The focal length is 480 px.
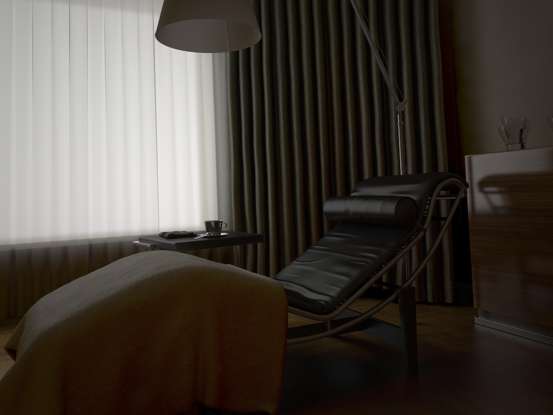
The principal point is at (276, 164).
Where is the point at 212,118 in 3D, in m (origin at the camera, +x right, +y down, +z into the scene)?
(-0.48, -0.34, 3.56)

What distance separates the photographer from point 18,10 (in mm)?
3008

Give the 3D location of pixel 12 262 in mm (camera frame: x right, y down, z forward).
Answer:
(-1625, 605, 2938)

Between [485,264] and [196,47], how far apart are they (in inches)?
71.6

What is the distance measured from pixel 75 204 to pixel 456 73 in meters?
2.64

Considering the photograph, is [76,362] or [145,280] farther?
[145,280]

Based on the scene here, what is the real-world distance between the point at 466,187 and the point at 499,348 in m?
0.73

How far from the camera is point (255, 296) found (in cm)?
161

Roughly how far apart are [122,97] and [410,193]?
2106mm

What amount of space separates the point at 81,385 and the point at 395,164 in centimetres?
228

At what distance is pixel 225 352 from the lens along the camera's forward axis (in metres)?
1.54

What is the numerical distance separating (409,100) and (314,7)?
36.9 inches

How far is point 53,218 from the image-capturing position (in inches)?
118

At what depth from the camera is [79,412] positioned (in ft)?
4.43

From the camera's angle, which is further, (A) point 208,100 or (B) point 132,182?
(A) point 208,100

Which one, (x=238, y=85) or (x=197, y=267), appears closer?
(x=197, y=267)

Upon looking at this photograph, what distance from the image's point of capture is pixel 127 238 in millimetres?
3190

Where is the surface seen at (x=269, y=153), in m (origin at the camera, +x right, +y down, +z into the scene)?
(-0.05, -0.08, 3.34)

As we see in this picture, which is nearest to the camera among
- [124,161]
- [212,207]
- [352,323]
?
[352,323]

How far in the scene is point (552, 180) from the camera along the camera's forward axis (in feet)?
7.00

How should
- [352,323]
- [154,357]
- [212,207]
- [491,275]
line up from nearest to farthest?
[154,357] < [352,323] < [491,275] < [212,207]

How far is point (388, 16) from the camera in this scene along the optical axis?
3160mm

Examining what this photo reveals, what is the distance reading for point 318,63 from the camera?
330 cm
